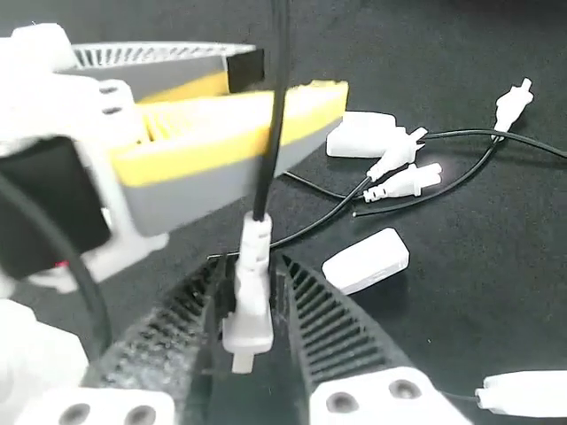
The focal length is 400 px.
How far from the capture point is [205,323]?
97 millimetres

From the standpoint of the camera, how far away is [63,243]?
0.298ft

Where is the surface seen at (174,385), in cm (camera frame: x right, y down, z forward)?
(-2.0, 3.5, 8.0)

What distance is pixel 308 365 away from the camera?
0.280 ft

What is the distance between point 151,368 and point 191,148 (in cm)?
4.7

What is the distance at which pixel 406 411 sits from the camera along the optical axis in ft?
0.235

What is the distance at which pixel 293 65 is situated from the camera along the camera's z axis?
1.157ft

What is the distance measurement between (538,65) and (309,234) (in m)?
0.241

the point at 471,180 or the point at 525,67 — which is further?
the point at 525,67

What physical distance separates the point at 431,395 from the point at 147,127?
7.9cm

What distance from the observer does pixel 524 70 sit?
32.9 cm

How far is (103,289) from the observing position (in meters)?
0.270

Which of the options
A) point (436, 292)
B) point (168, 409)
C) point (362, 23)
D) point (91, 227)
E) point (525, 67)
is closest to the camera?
point (168, 409)

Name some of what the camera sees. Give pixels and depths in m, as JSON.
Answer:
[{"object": "nearby socket", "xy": [365, 260], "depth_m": 0.234}]

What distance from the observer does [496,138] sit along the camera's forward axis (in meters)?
0.297

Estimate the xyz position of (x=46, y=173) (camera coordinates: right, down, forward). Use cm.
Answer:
(-4.9, -0.7, 8.6)

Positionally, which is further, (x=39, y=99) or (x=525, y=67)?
(x=525, y=67)

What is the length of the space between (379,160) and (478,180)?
69 mm
